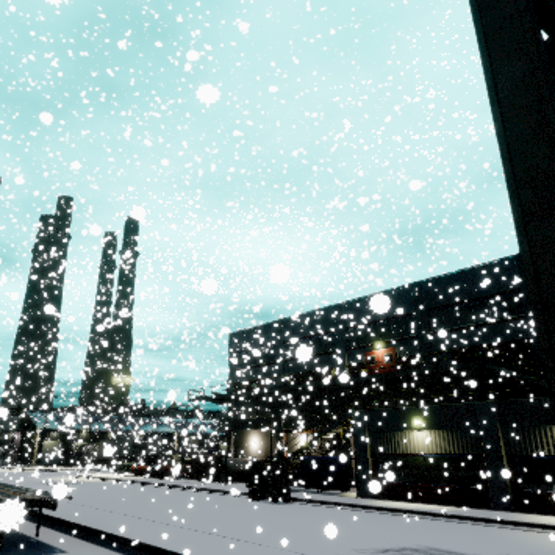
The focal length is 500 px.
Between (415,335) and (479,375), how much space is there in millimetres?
5711

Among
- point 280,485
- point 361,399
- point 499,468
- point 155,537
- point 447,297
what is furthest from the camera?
point 361,399

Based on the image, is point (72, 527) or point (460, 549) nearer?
point (460, 549)

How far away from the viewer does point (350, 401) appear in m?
42.6

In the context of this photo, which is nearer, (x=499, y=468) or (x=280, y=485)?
(x=499, y=468)

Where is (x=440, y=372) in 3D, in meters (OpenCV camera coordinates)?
(11.03, 6.54, 35.40)

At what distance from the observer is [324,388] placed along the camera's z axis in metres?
44.7

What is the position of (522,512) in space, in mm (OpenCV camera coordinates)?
(11105, 10693, 24031)

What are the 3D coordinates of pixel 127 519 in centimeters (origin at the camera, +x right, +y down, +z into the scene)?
(-593, 949, 1962)

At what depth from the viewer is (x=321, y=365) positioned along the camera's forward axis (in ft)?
150

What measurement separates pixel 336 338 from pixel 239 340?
14342mm

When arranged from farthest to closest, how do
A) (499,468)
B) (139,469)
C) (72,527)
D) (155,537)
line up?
1. (139,469)
2. (499,468)
3. (72,527)
4. (155,537)

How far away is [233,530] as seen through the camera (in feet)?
63.0

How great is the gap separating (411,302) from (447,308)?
10.1 ft

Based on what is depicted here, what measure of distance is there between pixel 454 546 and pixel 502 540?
8.29 ft

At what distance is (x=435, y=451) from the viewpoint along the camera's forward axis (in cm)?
2770

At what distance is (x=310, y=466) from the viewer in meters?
33.6

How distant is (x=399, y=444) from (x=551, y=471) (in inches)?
310

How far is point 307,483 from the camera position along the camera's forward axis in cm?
3345

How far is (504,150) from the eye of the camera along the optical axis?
4.76ft

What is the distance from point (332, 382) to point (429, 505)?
14.6 meters

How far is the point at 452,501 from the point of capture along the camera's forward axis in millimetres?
26510
